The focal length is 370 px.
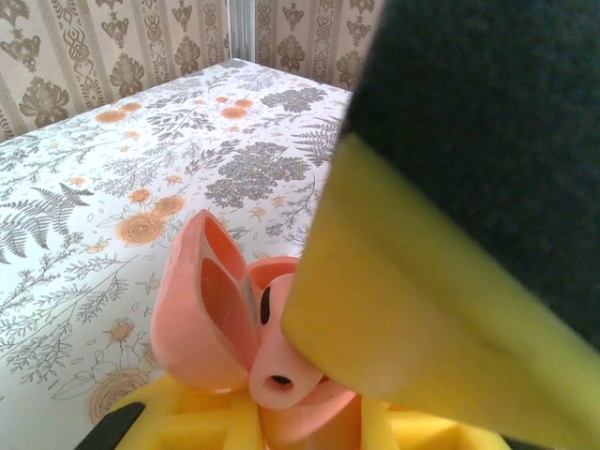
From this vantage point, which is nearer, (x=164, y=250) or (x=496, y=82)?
(x=496, y=82)

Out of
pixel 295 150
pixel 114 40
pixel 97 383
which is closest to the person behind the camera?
pixel 97 383

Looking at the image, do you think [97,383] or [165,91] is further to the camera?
[165,91]

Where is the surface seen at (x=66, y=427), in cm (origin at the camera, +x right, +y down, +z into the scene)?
(-15.0, 12.8, 22.9)

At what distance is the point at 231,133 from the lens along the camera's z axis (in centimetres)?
53.1

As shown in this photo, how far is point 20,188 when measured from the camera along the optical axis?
0.400 meters

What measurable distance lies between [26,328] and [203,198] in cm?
20.1

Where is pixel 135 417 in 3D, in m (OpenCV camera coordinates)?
(-0.029, 0.033, 0.062)

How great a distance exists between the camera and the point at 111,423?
0.200 feet

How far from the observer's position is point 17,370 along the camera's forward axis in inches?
9.94

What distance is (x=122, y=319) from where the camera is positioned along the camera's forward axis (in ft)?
0.949

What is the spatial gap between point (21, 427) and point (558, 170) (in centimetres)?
30.9

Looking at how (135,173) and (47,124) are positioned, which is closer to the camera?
(135,173)

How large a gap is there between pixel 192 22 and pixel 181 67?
84 mm

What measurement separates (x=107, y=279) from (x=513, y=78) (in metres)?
0.351

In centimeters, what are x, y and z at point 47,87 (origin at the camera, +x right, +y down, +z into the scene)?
(-35.7, -19.2, 50.4)

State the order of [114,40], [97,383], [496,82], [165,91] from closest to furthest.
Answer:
[496,82] < [97,383] < [114,40] < [165,91]

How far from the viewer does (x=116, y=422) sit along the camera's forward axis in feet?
0.201

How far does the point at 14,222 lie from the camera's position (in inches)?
14.19

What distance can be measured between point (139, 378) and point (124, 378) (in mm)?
10

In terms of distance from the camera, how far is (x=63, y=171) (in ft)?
1.416

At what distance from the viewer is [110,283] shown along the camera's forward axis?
31.4 centimetres

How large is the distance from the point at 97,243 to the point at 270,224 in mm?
169
